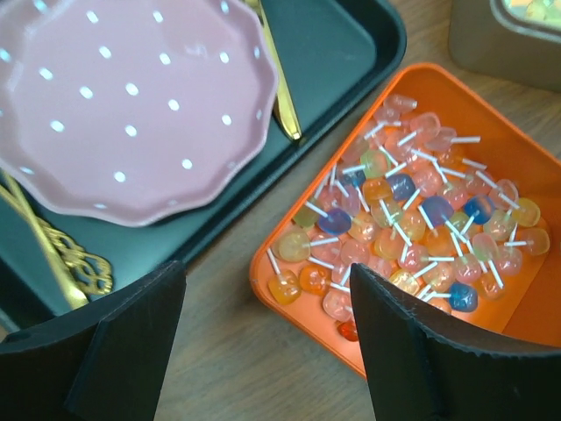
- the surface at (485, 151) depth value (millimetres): 252
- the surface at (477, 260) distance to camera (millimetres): 256
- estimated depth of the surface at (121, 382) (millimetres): 88
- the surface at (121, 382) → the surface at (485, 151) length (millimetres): 267
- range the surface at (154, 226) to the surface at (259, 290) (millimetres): 92
